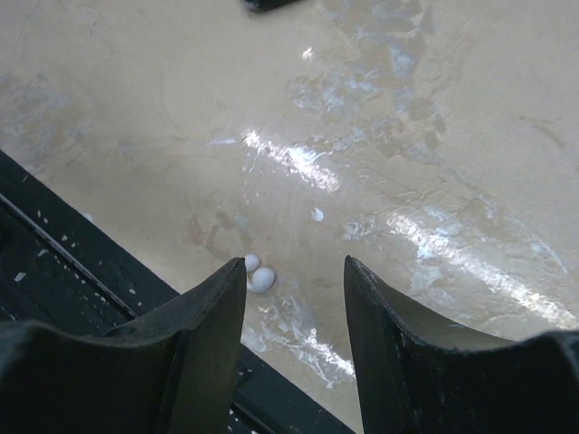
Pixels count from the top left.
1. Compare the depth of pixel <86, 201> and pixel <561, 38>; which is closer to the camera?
pixel <561, 38>
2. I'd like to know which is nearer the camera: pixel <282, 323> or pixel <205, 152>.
pixel <282, 323>
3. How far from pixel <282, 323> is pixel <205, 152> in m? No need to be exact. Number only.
0.15
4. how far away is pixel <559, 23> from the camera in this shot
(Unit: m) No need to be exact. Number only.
0.24
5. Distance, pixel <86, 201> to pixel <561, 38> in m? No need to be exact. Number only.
0.39
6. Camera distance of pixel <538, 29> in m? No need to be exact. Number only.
0.24
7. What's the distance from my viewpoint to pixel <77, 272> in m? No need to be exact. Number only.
0.30
